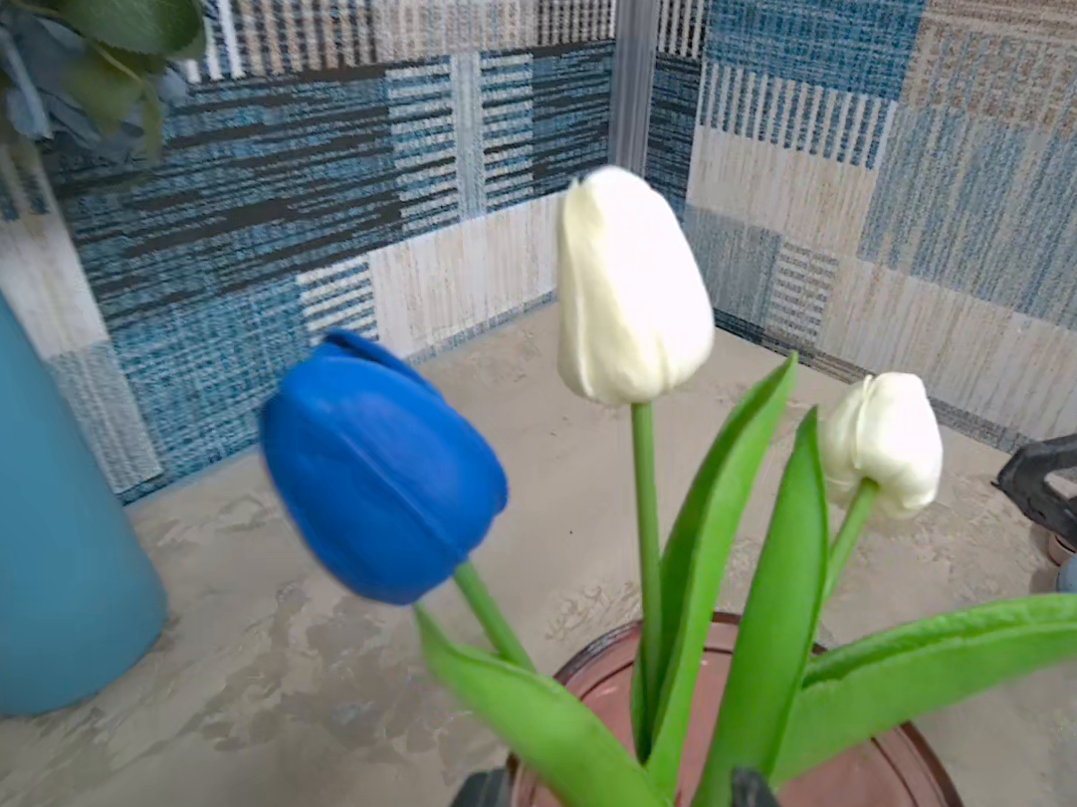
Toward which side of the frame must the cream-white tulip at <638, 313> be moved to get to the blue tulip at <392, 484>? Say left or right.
left
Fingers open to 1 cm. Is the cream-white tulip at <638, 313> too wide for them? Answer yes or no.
Yes.
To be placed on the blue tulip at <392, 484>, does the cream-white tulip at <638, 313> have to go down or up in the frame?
down
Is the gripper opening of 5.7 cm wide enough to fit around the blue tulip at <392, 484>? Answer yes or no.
Yes.
